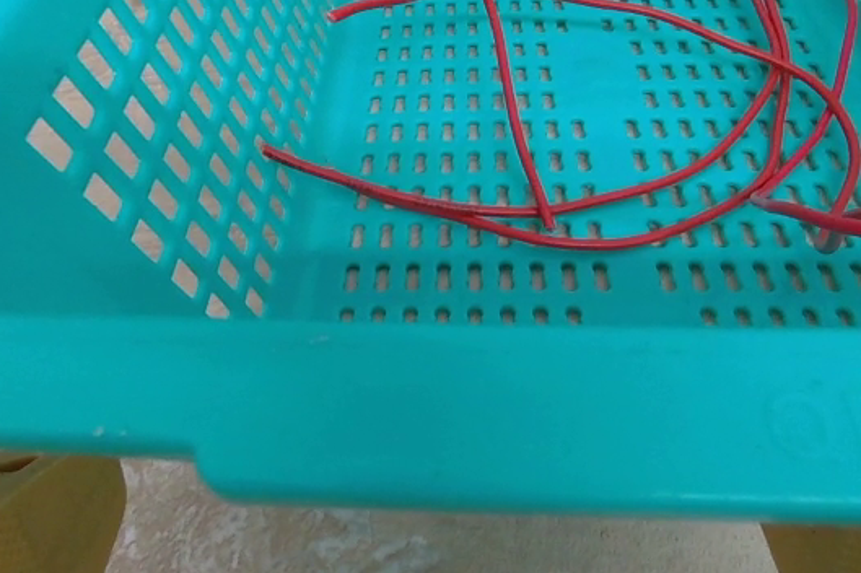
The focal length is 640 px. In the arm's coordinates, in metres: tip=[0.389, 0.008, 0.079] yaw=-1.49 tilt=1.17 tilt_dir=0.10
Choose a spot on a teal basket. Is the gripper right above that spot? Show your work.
Teal basket: pixel (396, 358)
Going straight down, the gripper lands at: (443, 558)
Offset right in the image ≈ -0.001 m
Offset up in the image ≈ -0.008 m, after correcting for the viewing angle (in raw pixels, the point is above the landing spot)
Image right, in the arm's axes = (cos(yaw), sin(yaw)) = (cos(-1.49), sin(-1.49)) = (0.081, -0.997)
Image up, in the arm's axes = (-sin(yaw), cos(yaw)) = (0.997, 0.081)
Move = offset right * image right + offset up * image up = -0.001 * (0.081, -0.997) + (-0.008) * (0.997, 0.081) = (-0.008, 0.000) m
Goal = tip + move = (0.389, 0.008) + (-0.008, 0.000) = (0.381, 0.008) m
Length of the move = sqrt((-0.008)^2 + 0.000^2) = 0.008 m
Lined up (within 0.02 m)? 0.008 < 0.02, so yes
